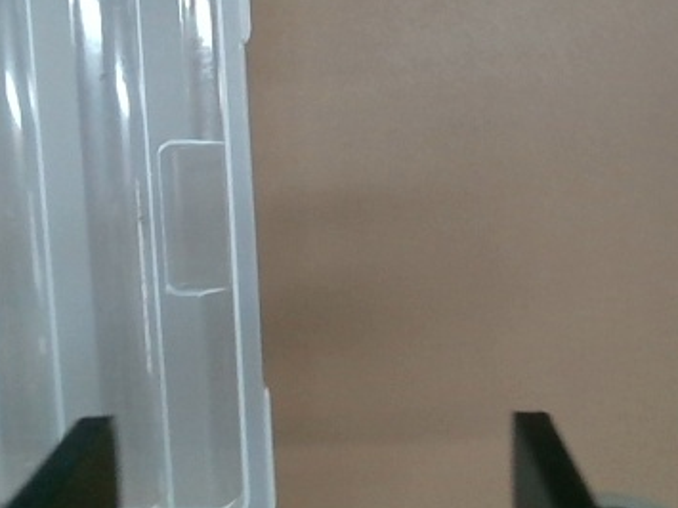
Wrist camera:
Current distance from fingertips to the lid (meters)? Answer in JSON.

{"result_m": 0.389}

